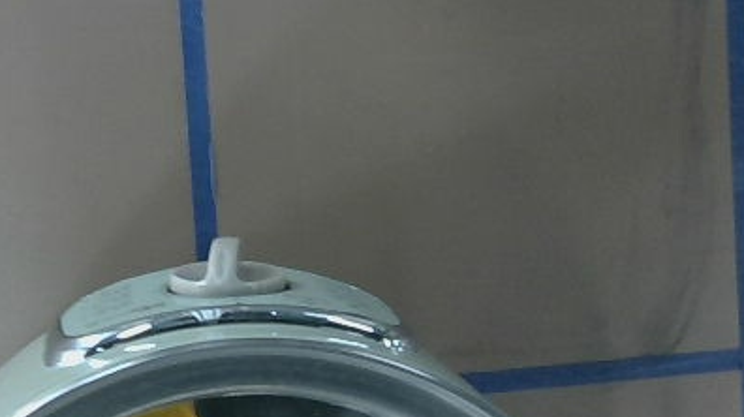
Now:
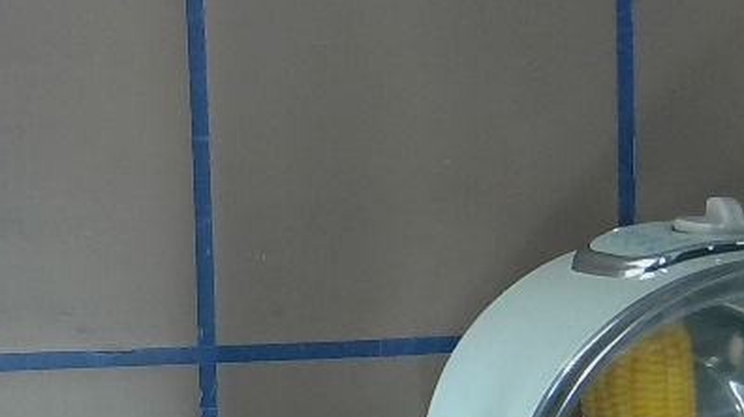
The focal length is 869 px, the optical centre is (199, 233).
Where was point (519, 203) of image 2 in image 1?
[59, 238]
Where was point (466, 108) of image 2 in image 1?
out of view
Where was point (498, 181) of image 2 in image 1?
[29, 209]
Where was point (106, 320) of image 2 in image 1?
out of view
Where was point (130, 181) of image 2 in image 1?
out of view
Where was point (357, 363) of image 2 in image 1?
out of view
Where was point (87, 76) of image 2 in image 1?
out of view
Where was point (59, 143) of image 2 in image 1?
out of view
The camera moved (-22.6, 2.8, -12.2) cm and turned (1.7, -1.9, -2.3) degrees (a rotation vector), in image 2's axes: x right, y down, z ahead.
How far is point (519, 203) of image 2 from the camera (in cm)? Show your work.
Match in image 1: (59, 238)
Lens distortion: small
Without the rotation = (59, 238) rotated by (-1.7, 1.9, 2.3) degrees = (88, 259)
Disparity in x = 88 - 519 = -431 px
Pixels from centre = 88 - 199 = -111 px
Depth = (focal length * move right - pixels from centre * move ahead) / disparity = (869 * (-22.6) - (-111) * (-12.2)) / (-431) = (-19639.4 - 1354.2) / (-431) = -20993.6 / (-431) = 48.7 cm
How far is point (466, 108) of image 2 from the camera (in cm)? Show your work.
Match in image 1: out of view, so can't triangulate
Depth: about 48.5 cm
